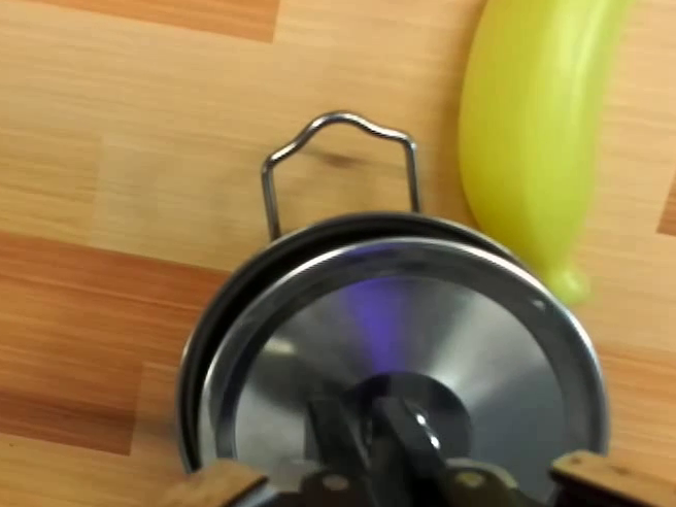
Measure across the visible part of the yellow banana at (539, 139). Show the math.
Actual size ≈ 3.3 cm
Edges: (457, 126), (597, 149)
Size in pixels = sqrt((597 - 457)^2 + (149 - 126)^2) = 142 px
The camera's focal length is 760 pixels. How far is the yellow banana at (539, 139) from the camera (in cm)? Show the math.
Distance from the camera = focal length * actual size / size in pixels = 760 * 3.3 / 142 = 17.7 cm
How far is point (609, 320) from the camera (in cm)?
21.8
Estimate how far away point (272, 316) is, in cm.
17.8
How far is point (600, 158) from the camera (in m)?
0.20
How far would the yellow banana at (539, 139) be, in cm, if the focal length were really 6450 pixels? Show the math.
Distance from the camera = focal length * actual size / size in pixels = 6450 * 3.3 / 142 = 149.9 cm
